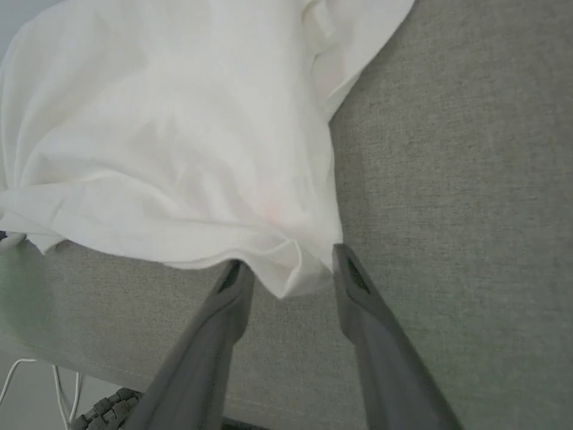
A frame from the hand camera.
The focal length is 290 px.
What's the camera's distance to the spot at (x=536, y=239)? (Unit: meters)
0.101

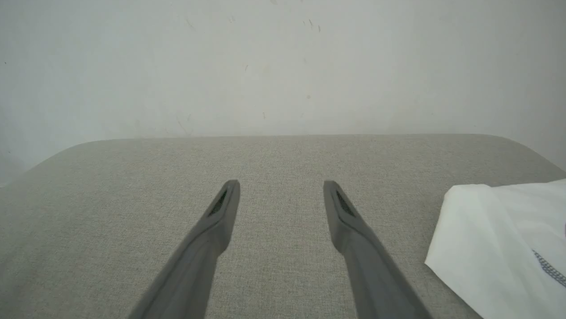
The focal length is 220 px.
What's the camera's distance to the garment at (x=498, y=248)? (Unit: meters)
0.170

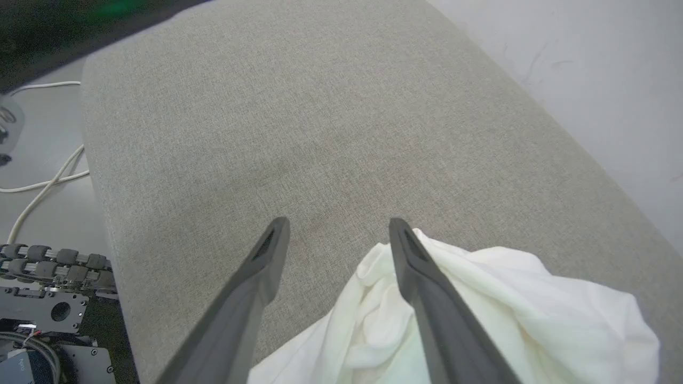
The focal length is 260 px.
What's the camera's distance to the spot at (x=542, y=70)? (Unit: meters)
0.410

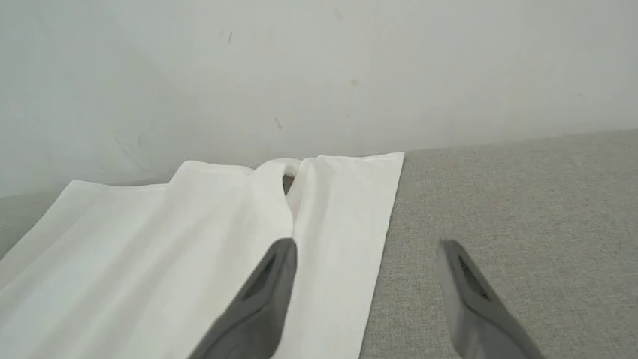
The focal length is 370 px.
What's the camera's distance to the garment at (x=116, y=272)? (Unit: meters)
0.323

